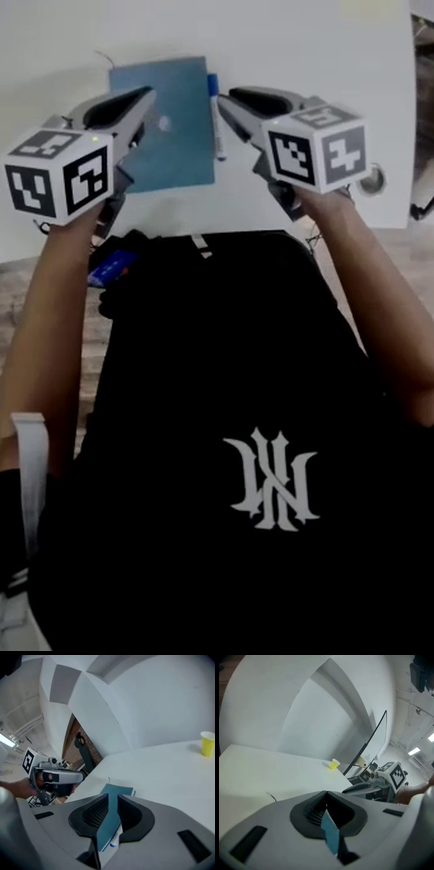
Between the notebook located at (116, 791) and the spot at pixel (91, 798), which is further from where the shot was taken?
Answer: notebook located at (116, 791)
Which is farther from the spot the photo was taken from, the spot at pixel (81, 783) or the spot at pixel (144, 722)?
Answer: spot at pixel (81, 783)
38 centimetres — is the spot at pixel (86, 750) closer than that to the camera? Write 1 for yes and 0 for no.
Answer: 0
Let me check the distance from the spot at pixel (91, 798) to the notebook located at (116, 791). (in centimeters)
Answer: 15.7
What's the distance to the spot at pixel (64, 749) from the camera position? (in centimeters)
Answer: 233.1
